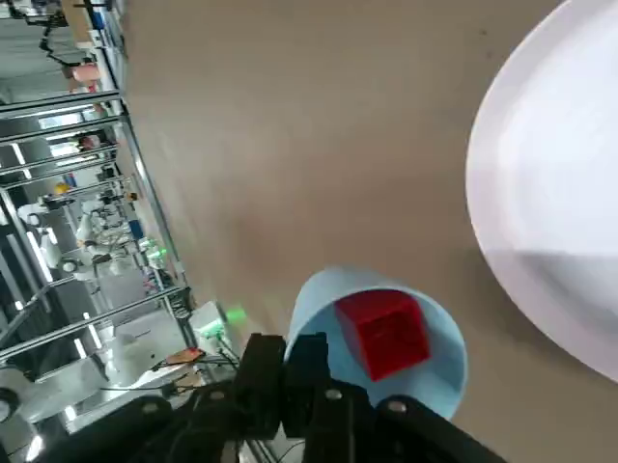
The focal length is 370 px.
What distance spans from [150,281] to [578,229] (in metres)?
5.136

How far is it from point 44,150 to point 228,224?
5218mm

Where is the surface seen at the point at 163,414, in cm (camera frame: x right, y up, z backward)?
(-3.9, -4.7, -9.7)

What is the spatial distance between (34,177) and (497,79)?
18.468ft

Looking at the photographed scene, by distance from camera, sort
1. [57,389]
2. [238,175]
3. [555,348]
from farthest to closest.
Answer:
1. [57,389]
2. [238,175]
3. [555,348]

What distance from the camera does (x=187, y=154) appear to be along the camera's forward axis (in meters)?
0.931

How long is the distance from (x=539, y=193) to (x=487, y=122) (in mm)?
47

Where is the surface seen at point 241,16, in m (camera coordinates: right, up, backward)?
(-0.082, 0.256, -0.433)

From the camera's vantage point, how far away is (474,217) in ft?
0.715

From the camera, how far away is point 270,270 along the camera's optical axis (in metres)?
0.666

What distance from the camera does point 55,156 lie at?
4392mm

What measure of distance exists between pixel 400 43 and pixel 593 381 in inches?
9.34

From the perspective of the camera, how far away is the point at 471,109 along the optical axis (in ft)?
0.718

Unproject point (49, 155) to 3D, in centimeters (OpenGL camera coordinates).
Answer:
(-340.6, 103.7, -480.6)

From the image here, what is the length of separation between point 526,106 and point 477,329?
0.162 meters

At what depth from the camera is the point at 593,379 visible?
0.210 meters

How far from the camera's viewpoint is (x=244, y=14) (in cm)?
42.6

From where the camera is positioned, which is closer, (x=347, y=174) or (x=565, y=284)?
(x=565, y=284)

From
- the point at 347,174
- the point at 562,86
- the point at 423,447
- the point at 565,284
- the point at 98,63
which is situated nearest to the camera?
the point at 423,447

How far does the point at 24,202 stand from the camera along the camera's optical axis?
4.593 metres

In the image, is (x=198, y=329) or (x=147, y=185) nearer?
(x=198, y=329)

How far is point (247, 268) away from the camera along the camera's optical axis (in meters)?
0.807
